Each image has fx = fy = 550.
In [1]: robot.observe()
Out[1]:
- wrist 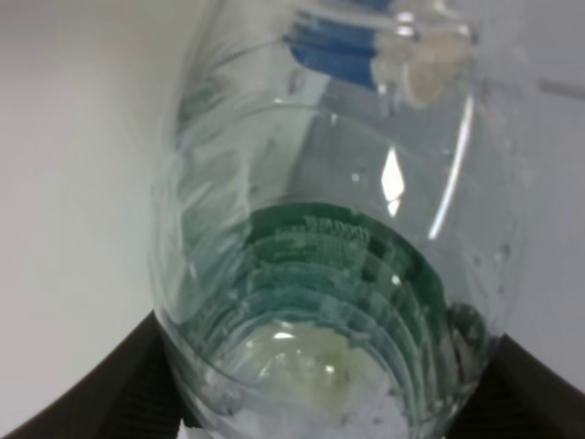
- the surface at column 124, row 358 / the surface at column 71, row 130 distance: 13.2 centimetres
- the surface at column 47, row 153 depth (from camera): 19.7 centimetres
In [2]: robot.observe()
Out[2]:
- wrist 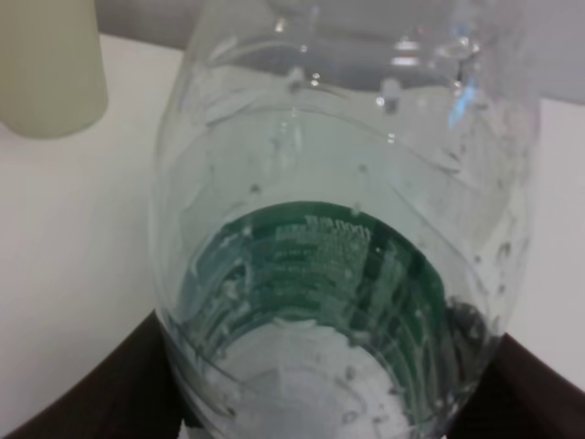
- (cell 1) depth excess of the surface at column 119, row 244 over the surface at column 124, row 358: 14.3 centimetres
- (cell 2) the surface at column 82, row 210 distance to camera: 21.4 centimetres
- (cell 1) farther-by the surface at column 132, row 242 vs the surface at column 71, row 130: 4.1 centimetres
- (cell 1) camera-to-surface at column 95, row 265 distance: 23.0 centimetres
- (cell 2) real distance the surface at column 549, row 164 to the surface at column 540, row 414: 19.9 centimetres
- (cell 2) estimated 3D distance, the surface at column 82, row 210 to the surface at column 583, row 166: 21.9 centimetres
